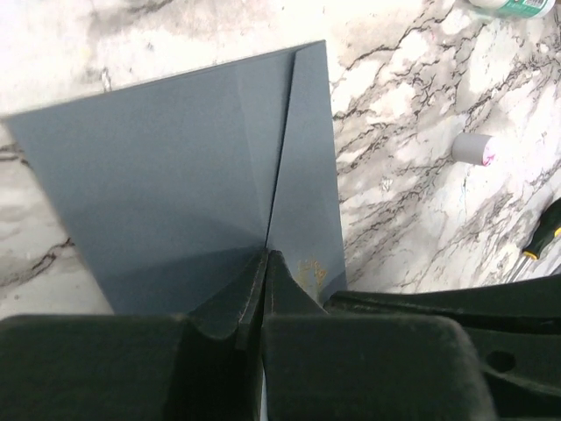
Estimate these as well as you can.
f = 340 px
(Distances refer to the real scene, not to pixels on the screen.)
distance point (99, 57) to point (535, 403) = 18.3 cm.
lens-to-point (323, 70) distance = 14.3 cm.
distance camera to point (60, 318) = 3.3 cm.
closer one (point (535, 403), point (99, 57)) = Point (99, 57).
